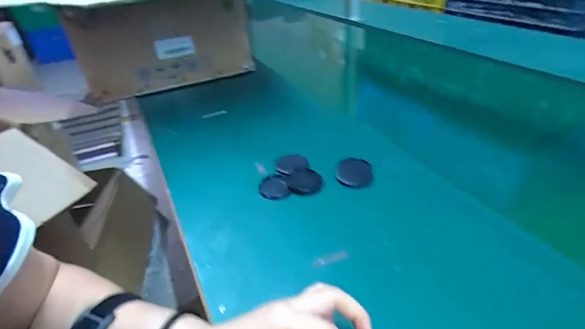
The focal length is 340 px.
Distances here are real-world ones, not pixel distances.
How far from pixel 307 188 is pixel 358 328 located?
0.223m

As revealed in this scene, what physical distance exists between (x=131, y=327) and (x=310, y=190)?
0.840 ft

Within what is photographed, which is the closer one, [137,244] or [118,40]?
[118,40]

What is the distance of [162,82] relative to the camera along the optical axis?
2.644 feet

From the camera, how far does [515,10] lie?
5.356 ft

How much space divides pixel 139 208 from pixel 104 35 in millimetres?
672

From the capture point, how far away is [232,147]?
63.5 cm

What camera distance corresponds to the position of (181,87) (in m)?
0.821

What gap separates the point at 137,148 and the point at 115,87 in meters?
1.428

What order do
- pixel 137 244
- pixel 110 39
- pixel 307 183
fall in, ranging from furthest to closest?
pixel 137 244
pixel 110 39
pixel 307 183

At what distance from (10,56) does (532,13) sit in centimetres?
236.5

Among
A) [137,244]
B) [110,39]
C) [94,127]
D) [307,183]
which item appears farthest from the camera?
[94,127]

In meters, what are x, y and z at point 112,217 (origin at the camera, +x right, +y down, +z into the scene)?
(-0.640, 0.190, 1.196)

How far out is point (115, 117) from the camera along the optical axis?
224.6cm

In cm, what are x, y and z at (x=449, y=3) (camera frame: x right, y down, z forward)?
(93.4, -95.6, 200.0)

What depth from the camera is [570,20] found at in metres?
1.564

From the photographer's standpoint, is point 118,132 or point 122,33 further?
point 118,132

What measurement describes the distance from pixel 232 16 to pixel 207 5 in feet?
0.193

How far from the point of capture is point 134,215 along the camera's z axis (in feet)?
3.955

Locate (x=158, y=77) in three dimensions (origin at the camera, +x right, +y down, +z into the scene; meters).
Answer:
(-0.319, -0.209, 0.803)

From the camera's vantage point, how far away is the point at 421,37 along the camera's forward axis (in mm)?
1331

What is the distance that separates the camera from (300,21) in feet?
6.078
